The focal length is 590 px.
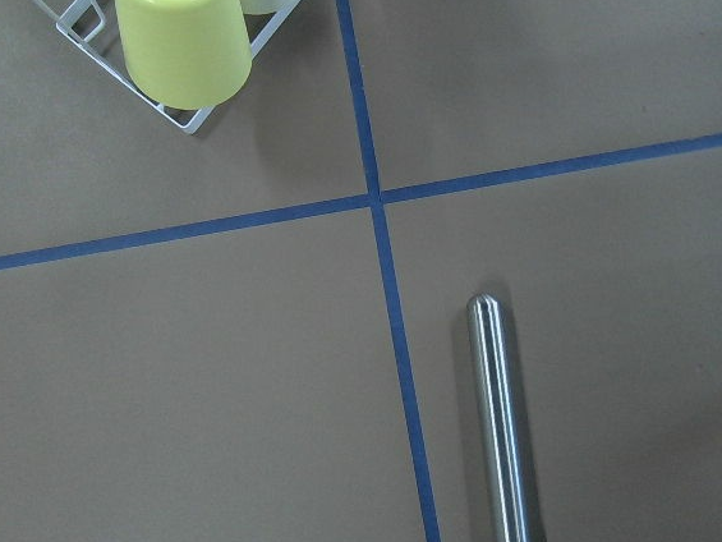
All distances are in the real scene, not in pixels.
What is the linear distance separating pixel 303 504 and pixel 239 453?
0.191 ft

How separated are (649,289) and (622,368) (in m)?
0.060

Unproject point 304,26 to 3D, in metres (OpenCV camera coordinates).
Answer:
(-0.042, -0.184, 0.452)

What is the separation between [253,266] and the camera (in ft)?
1.433

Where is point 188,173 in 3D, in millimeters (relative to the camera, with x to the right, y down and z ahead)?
(-128, -73, 446)

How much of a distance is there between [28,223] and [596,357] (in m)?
0.427

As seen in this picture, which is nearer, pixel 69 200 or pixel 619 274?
pixel 619 274

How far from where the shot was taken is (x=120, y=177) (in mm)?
449

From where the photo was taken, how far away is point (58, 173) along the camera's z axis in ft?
1.483

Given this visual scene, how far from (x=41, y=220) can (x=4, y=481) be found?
0.192 m

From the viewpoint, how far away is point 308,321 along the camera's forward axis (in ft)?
1.412

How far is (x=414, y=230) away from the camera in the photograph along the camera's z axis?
0.432 meters

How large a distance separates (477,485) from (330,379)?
12.7cm

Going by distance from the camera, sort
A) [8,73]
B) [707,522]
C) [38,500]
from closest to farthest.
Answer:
1. [707,522]
2. [38,500]
3. [8,73]

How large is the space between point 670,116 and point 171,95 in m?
0.344

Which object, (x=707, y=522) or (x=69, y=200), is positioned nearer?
(x=707, y=522)

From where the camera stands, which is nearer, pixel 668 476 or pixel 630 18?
pixel 668 476

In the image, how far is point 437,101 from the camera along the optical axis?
1.445 ft

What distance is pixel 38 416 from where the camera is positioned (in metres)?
0.436

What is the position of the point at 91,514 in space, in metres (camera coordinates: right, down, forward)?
(-0.193, 0.175, 0.427)

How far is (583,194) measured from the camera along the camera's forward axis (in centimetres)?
42.8

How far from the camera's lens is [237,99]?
450 mm

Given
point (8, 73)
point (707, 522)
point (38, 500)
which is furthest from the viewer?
point (8, 73)
